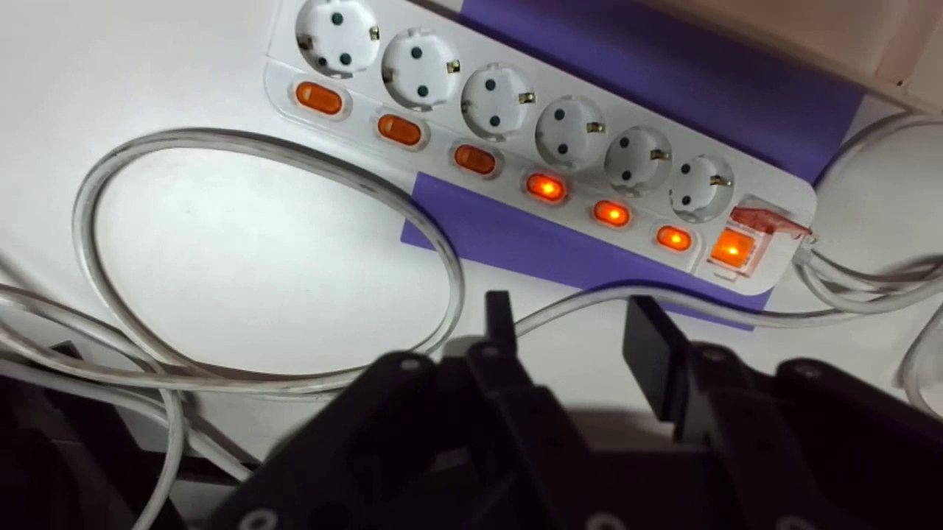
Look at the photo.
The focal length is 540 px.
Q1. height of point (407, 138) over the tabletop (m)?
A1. 0.038 m

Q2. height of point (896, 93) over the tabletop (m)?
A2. 0.026 m

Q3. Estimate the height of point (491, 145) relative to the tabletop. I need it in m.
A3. 0.040 m

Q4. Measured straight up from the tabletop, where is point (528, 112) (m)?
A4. 0.034 m

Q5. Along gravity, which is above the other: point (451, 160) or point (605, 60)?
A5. point (451, 160)

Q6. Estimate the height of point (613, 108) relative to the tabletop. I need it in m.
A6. 0.041 m

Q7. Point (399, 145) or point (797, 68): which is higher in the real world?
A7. point (399, 145)

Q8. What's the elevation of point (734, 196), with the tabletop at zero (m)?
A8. 0.041 m

